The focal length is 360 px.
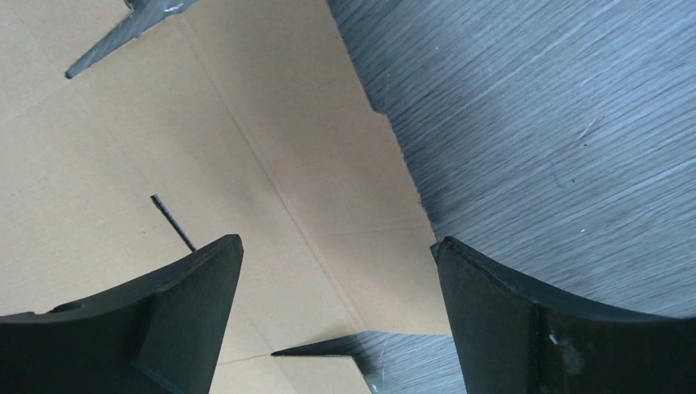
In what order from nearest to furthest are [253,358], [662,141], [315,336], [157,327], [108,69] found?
[157,327]
[662,141]
[108,69]
[315,336]
[253,358]

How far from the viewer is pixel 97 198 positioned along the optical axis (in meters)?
0.18

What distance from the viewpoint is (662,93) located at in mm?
121

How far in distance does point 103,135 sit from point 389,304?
0.16 m

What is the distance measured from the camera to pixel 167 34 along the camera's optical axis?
138 mm

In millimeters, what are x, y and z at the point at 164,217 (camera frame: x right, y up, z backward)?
(-94, -9, -184)

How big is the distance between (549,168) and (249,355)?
0.20 m

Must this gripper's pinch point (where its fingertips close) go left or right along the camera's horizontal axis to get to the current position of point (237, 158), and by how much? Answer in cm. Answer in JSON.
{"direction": "left", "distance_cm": 4.5}

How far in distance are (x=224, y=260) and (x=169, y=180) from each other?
6.7 centimetres

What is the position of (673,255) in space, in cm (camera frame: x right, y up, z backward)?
(14.1, -2.3, -15.0)

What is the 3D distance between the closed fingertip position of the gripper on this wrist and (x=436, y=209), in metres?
0.05

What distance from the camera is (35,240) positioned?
0.21 metres

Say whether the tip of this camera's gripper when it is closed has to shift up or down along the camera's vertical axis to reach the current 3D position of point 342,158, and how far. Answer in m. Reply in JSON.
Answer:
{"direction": "up", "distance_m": 0.037}

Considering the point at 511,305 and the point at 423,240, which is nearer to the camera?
the point at 511,305

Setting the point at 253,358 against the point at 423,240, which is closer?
the point at 423,240

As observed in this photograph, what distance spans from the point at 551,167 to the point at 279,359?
0.19 metres

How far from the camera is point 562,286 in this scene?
6.54 inches

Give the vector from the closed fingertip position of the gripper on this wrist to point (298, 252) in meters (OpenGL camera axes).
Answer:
(-0.020, -0.008, -0.032)

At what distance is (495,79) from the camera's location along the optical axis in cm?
12.7

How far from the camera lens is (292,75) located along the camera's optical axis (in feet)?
0.45

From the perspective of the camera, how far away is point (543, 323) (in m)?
0.07

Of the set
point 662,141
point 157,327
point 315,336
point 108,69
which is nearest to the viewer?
point 157,327

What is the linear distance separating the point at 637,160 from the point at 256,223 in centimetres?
16.3

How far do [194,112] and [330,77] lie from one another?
0.203 feet

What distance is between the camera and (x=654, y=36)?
0.11 m

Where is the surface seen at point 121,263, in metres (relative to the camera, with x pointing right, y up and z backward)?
(-0.131, -0.036, -0.206)

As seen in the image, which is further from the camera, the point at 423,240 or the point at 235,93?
the point at 423,240
